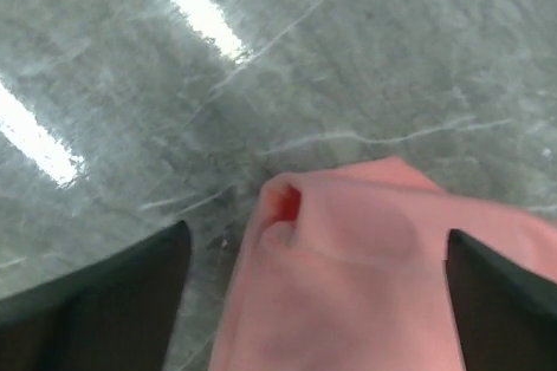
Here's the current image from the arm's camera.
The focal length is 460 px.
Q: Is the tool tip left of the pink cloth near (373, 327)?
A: Yes.
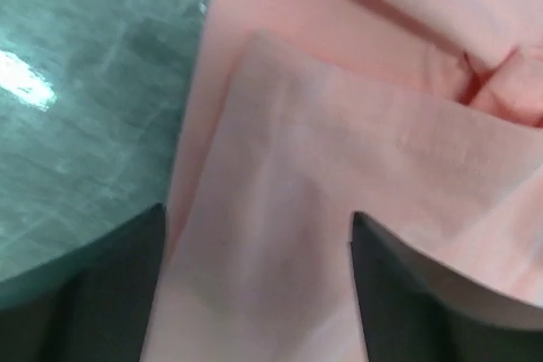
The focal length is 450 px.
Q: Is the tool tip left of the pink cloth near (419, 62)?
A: Yes.
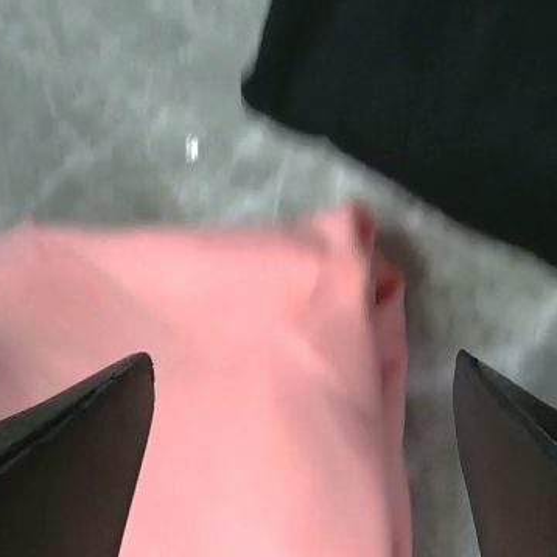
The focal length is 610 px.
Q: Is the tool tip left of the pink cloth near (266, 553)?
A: No.
